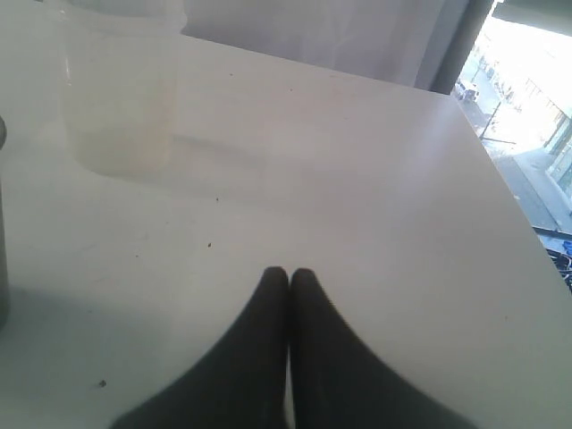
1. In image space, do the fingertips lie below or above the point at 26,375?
The fingertips appear above the point at 26,375 in the camera image.
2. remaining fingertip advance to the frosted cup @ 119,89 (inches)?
Depth-wise, along the approach, the frosted cup @ 119,89 lies in front of the fingers by 9.3 in.
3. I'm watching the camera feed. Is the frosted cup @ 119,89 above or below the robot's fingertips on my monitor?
The frosted cup @ 119,89 appears above the robot's fingertips in the picture.
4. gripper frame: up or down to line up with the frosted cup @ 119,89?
To aim directly at the frosted cup @ 119,89, the end effector must shift, in its own frame, up.
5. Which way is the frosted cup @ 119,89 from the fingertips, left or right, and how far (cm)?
Measured sideways from the fingers, the position of the frosted cup @ 119,89 is 12.2 cm to the left.
